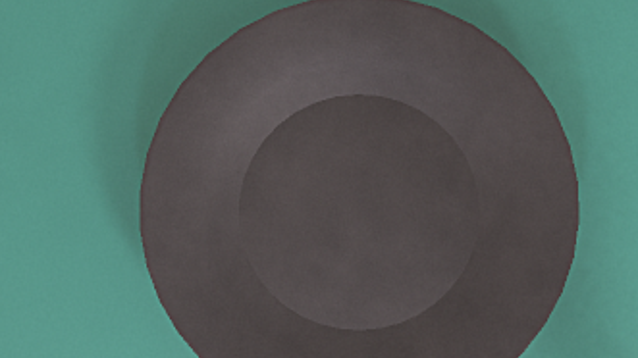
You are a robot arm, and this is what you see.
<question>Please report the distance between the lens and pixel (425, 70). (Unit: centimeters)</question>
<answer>41</answer>
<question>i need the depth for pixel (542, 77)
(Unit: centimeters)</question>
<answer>42</answer>
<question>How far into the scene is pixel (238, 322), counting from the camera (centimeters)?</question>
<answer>43</answer>
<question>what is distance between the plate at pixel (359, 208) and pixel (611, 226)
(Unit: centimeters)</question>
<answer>15</answer>
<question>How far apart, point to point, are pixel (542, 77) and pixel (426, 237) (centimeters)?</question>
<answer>11</answer>
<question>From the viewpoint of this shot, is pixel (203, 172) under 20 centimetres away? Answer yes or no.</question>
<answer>No</answer>
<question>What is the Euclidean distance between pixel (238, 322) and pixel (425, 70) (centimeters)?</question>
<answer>18</answer>
